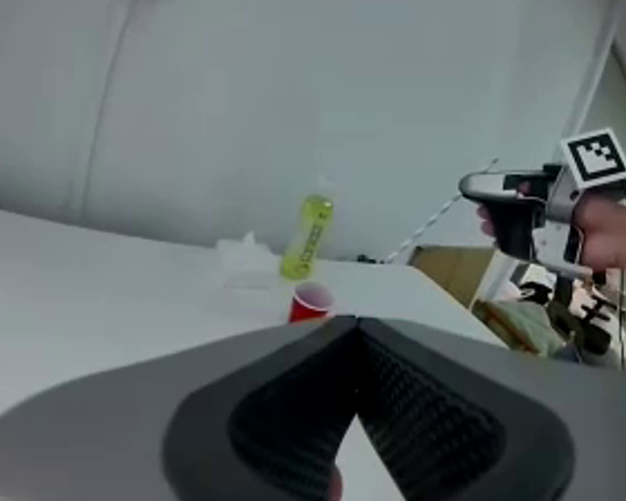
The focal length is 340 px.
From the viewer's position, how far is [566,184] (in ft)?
0.927

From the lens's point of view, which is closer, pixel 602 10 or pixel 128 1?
pixel 128 1

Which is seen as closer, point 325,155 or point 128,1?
point 128,1

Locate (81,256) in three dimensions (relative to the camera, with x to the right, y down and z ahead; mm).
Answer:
(-387, 25, 531)

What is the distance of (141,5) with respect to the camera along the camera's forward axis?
484mm

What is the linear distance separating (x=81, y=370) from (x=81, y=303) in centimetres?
11.5

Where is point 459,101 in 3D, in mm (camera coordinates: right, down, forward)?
(470, -464, 940)

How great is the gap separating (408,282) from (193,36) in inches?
29.63

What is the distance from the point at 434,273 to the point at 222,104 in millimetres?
1069

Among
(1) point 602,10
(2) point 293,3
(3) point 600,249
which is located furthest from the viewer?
(1) point 602,10

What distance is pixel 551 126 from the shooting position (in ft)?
4.289

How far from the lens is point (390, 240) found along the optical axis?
1.130 metres

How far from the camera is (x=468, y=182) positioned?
0.374 meters

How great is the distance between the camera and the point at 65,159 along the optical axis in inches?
23.03

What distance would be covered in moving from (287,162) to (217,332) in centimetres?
44.0

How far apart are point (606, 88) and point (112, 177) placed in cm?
310.9

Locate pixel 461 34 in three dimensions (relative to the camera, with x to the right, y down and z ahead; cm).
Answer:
(43.9, -62.7, 79.8)

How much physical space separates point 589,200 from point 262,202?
69.2cm

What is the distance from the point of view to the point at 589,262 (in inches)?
11.24

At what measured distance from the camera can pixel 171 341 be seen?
0.477 m

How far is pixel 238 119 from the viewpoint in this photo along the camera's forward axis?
0.687 metres

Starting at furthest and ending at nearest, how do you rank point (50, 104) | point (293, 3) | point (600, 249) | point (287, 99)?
1. point (287, 99)
2. point (293, 3)
3. point (50, 104)
4. point (600, 249)

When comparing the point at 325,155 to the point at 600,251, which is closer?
the point at 600,251
